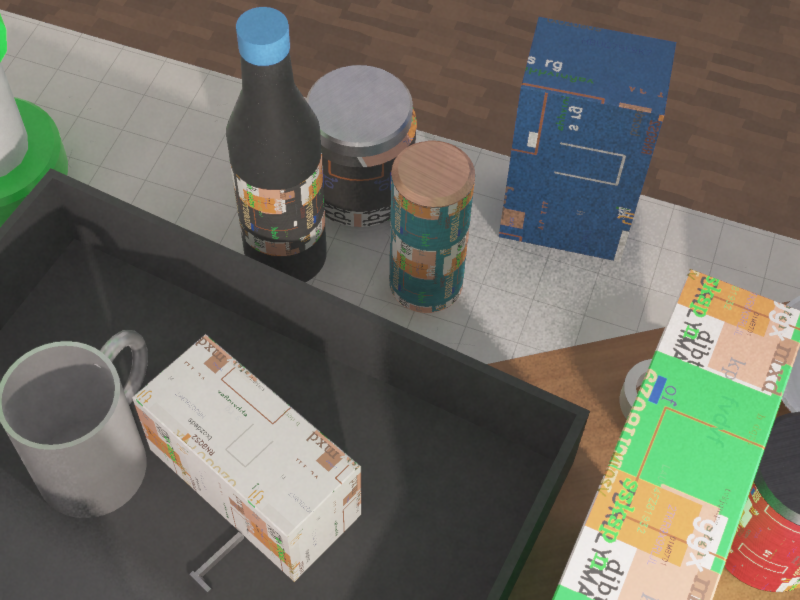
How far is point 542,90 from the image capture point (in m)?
0.781

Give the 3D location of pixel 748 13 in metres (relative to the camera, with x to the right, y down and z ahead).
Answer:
(0.570, -0.468, 2.037)

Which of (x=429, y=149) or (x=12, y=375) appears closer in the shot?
(x=12, y=375)

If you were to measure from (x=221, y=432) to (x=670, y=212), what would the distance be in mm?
392

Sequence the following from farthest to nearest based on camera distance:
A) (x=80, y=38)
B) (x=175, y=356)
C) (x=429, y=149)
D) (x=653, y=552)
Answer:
(x=80, y=38), (x=175, y=356), (x=429, y=149), (x=653, y=552)

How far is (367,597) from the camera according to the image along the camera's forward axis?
0.771 meters

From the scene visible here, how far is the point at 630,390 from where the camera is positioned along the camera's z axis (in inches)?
32.83

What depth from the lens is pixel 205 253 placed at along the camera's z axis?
82.9cm

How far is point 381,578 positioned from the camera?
778mm

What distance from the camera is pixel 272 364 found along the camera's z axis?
0.857 metres

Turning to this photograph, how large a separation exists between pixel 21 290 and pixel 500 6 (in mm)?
1327

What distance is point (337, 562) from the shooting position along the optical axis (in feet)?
2.568

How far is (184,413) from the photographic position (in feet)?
2.468

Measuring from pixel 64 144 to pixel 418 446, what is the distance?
37.2cm

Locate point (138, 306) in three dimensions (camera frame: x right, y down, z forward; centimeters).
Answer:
(-18.5, 0.5, 88.0)

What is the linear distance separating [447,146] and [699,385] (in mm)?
320

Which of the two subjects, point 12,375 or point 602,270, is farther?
point 602,270
